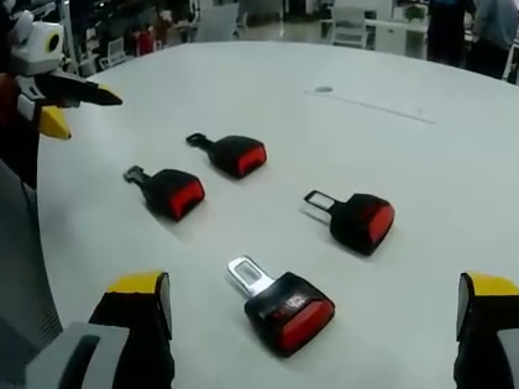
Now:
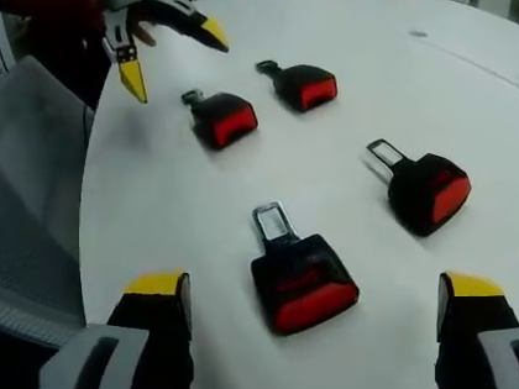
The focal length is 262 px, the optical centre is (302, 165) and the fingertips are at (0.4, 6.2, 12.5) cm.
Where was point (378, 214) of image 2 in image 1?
[326, 248]
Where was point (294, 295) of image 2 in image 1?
[288, 317]
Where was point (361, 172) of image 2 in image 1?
[303, 220]
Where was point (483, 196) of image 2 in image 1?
[407, 219]
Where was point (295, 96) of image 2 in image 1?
[233, 165]
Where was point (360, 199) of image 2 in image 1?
[308, 240]
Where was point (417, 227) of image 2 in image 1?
[361, 250]
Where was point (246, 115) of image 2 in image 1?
[195, 187]
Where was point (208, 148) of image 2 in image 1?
[166, 221]
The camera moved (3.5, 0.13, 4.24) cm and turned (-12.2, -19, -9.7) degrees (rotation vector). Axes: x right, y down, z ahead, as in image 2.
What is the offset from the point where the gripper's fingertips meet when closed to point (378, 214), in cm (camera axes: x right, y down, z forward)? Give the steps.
Same point in image 1: (326, 248)
Lens distortion: too large to triangulate
Depth by eye: about 18.7 cm
Right of the camera: about 5.6 cm
Down from the camera: about 3.6 cm
From the fingertips = (right, down, depth) - fingertips = (5.6, 3.6, 18.7) - (0.4, 6.2, 12.5) = (5.2, -2.6, 6.2) cm
Would the fingertips close on that exact spot? no
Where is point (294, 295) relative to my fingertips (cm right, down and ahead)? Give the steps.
Same point in image 1: (288, 317)
Lens distortion: too large to triangulate
Depth by eye: about 12.6 cm
Right of the camera: about -0.5 cm
Down from the camera: about 6.8 cm
From the fingertips = (right, down, depth) - fingertips = (-0.5, 6.8, 12.6) - (0.4, 6.2, 12.5) = (-0.9, 0.6, 0.1) cm
Would the fingertips close on that exact spot? yes
